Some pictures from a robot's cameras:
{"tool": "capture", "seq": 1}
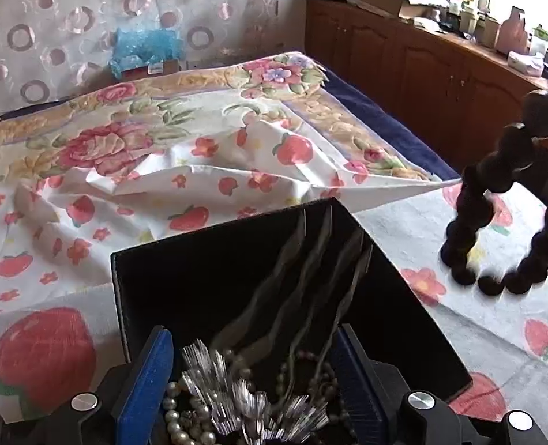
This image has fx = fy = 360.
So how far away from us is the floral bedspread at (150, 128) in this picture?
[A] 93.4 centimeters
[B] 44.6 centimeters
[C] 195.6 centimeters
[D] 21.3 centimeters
[A]

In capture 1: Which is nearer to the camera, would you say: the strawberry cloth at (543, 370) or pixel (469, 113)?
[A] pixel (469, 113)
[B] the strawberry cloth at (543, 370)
[B]

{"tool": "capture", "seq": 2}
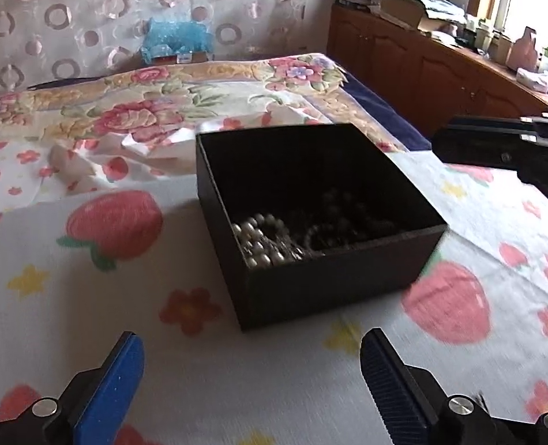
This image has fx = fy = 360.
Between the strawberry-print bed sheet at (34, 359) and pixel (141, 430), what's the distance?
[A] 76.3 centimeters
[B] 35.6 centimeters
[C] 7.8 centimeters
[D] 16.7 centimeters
[C]

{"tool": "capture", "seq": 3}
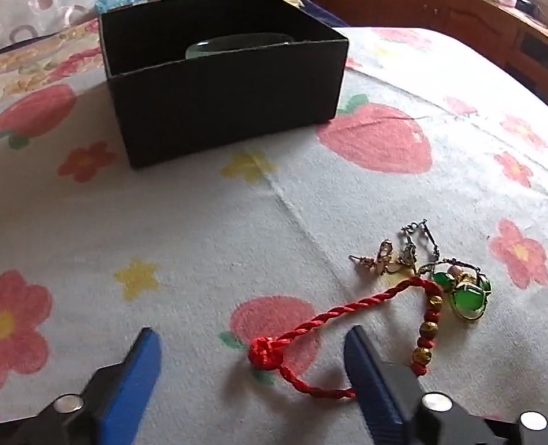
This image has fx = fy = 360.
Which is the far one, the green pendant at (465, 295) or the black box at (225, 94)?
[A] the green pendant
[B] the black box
[B]

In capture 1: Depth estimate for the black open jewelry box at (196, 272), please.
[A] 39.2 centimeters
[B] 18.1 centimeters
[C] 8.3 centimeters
[B]

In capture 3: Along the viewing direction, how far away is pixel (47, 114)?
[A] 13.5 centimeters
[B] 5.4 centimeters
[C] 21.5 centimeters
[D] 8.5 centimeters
[C]

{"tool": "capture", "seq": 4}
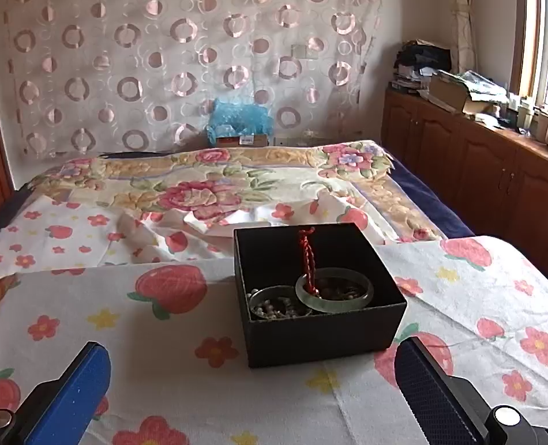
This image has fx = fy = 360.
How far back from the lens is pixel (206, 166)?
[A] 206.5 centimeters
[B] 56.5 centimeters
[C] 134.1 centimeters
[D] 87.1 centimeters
[C]

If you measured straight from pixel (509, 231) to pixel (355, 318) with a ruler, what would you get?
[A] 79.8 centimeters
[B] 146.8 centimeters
[B]

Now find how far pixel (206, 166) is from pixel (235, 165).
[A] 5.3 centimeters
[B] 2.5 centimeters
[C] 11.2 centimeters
[C]

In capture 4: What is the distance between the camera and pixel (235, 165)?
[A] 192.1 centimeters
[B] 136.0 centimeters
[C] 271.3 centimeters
[B]

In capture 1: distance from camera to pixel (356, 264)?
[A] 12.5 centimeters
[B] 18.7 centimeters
[B]

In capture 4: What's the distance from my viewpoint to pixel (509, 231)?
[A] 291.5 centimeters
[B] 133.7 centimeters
[B]

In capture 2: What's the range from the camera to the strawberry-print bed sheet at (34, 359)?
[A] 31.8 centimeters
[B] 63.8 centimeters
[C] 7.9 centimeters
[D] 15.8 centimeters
[D]

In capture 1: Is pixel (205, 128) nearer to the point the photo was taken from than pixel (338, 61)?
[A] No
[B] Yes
[B]

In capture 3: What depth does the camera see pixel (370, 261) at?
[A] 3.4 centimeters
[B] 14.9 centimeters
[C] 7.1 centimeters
[B]

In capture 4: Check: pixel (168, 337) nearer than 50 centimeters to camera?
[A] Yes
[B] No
[A]

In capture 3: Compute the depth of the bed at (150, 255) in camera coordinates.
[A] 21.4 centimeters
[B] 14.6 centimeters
[B]

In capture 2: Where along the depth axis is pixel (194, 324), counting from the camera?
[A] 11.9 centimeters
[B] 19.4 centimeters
[B]

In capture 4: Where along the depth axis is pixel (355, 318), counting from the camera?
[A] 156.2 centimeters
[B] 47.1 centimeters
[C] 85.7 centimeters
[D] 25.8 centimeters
[D]

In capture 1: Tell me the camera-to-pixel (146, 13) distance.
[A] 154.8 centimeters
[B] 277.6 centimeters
[A]

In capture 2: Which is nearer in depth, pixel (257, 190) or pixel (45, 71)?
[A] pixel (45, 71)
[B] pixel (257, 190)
[B]

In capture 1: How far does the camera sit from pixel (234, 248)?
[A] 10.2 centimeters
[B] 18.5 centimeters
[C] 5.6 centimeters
[B]

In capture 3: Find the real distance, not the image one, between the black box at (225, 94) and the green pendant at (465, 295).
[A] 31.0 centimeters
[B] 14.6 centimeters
[B]

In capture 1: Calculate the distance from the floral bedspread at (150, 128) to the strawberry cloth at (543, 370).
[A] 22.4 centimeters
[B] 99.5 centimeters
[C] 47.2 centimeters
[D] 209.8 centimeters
[B]

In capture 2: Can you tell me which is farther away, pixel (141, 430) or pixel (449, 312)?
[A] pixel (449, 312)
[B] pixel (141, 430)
[A]

